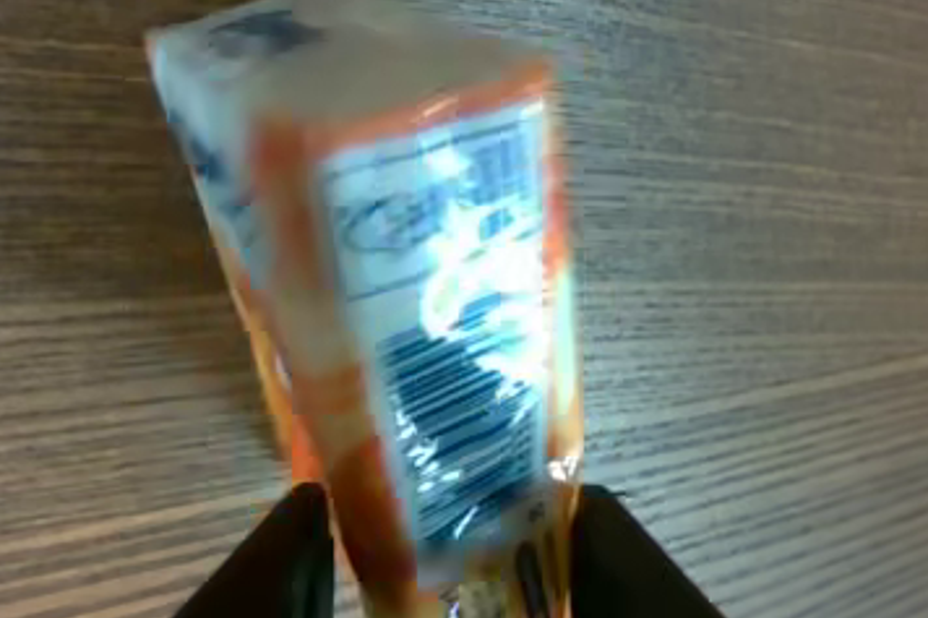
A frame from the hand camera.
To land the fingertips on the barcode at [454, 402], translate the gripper 0.1 cm to the right, 3.1 cm up and 1.9 cm back.
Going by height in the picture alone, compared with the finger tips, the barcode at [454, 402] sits higher.
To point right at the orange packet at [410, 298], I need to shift 0.3 cm to the left and 4.1 cm up.
